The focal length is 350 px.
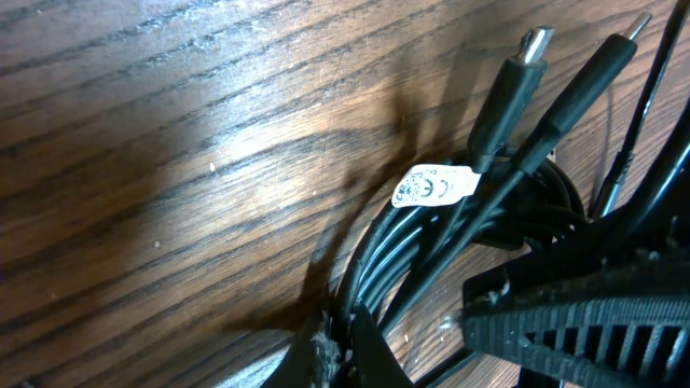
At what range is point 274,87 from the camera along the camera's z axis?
0.261ft

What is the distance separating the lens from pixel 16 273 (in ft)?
0.200

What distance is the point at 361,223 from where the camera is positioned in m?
0.101

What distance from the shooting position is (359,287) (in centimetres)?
8.7

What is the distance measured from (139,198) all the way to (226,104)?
0.026m

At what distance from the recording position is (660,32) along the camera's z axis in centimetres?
18.6

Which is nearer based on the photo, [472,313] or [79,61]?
[79,61]

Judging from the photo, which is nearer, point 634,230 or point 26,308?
point 26,308

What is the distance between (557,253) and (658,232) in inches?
0.87

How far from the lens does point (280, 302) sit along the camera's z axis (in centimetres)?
9.2

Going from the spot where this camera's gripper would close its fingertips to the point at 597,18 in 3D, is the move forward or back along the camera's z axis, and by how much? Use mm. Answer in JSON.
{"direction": "forward", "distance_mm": 54}

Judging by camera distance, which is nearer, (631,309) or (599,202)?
(631,309)

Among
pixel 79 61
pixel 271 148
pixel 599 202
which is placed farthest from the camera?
pixel 599 202

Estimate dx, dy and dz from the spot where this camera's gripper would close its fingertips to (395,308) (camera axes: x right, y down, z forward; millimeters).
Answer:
(15, -1, 6)

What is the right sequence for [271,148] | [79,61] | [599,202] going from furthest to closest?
1. [599,202]
2. [271,148]
3. [79,61]

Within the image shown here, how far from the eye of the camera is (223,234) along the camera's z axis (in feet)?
0.262

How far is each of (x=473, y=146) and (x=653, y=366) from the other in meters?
0.070

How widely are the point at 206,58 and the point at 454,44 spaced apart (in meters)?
0.074

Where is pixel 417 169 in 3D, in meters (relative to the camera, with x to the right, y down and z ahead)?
(0.016, -0.006, 0.078)

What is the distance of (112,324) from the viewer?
0.071 m

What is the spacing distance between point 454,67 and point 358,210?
5.4cm

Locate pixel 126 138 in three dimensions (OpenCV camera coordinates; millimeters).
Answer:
(-42, -11, 66)

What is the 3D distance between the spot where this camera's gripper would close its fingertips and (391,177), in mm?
42

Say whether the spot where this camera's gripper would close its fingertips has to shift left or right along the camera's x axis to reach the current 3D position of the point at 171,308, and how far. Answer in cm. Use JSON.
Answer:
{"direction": "left", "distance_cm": 3.7}

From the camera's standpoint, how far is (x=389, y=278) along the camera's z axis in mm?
96

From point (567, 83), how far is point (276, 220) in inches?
5.36

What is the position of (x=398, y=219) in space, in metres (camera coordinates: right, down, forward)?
(0.014, 0.006, 0.091)
